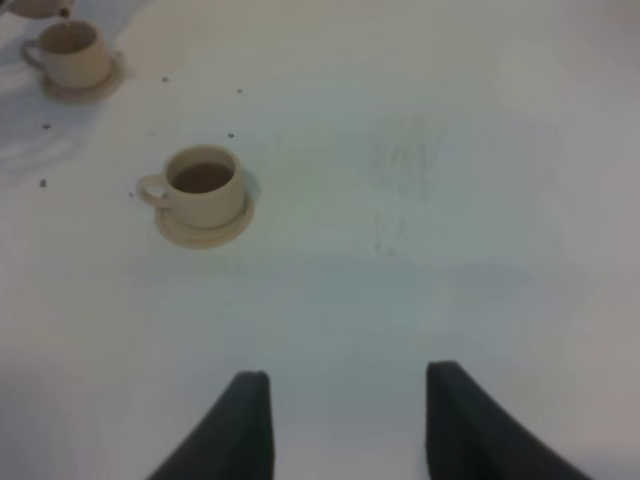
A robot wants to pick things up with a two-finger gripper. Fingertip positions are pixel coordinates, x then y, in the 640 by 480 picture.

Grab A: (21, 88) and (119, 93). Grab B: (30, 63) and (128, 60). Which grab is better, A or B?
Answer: B

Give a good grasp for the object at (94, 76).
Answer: [[30, 70], [125, 57]]

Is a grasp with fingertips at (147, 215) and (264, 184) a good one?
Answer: Yes

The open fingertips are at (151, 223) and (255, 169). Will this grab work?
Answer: Yes

